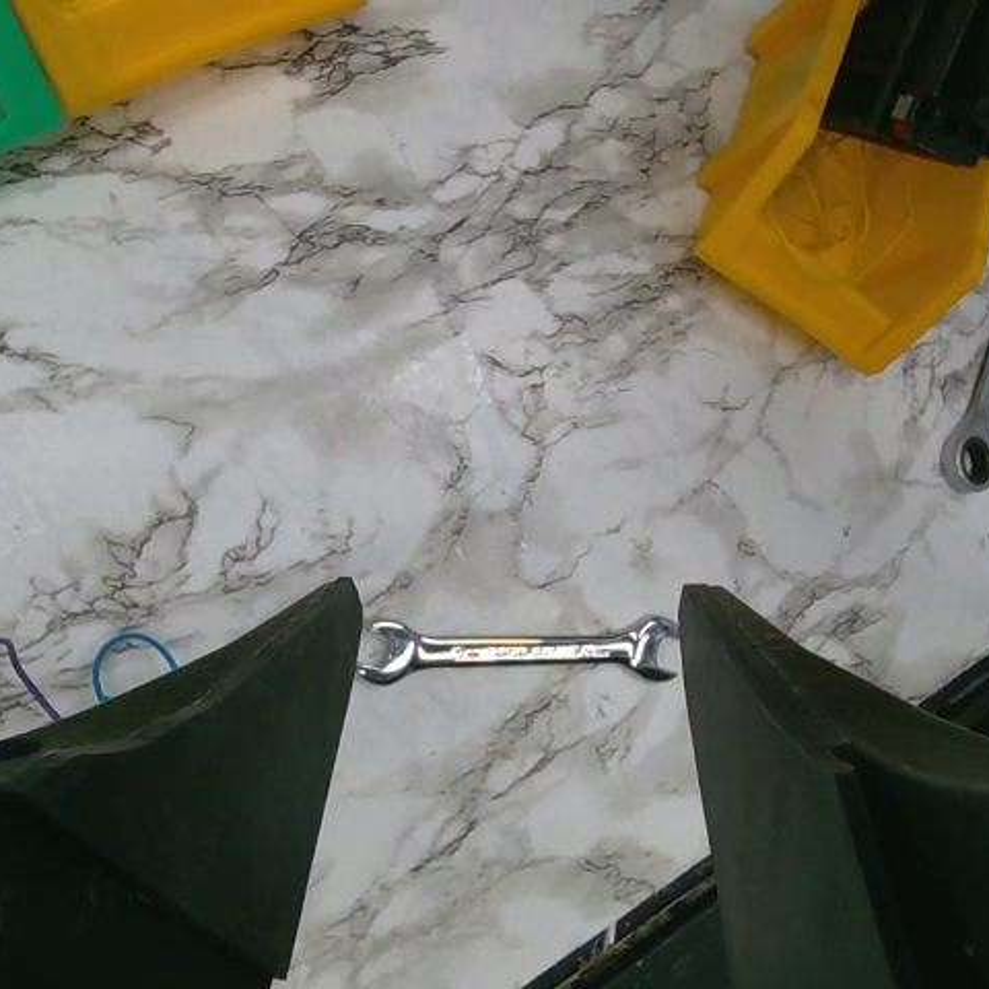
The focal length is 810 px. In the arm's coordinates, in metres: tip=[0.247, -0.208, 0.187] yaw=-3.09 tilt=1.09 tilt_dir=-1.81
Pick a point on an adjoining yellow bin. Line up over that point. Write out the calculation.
Adjoining yellow bin: pixel (858, 237)
Spot straight below the gripper: (325, 611)
Gap right in the picture ≈ 0.276 m
Gap up in the picture ≈ 0.202 m
Picture right, in the arm's axes = (cos(yaw), sin(yaw)) = (cos(-3.09), sin(-3.09)) = (-0.999, -0.052)
Picture up, in the arm's axes = (-sin(yaw), cos(yaw)) = (0.052, -0.999)
Move = gap right × picture right + gap up × picture up = 0.276 × (-0.999, -0.052) + 0.202 × (0.052, -0.999) = (-0.265, -0.216) m
Target = tip + move = (0.247, -0.208) + (-0.265, -0.216) = (-0.018, -0.424) m
Distance to move = √((-0.265)² + (-0.216)²) = 0.342 m
Lined up before moving (within 0.02 m)? 0.342 ≥ 0.02, so no
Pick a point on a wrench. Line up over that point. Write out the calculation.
Wrench: pixel (969, 458)
Spot straight below the gripper: (325, 611)
Gap right in the picture ≈ 0.373 m
Gap up in the picture ≈ 0.090 m
Picture right, in the arm's axes = (cos(yaw), sin(yaw)) = (cos(-3.09), sin(-3.09)) = (-0.999, -0.052)
Picture up, in the arm's axes = (-sin(yaw), cos(yaw)) = (0.052, -0.999)
Move = gap right × picture right + gap up × picture up = 0.373 × (-0.999, -0.052) + 0.090 × (0.052, -0.999) = (-0.368, -0.109) m
Target = tip + move = (0.247, -0.208) + (-0.368, -0.109) = (-0.121, -0.317) m
Distance to move = √((-0.368)² + (-0.109)²) = 0.384 m
Lined up before moving (within 0.02 m)? 0.384 ≥ 0.02, so no
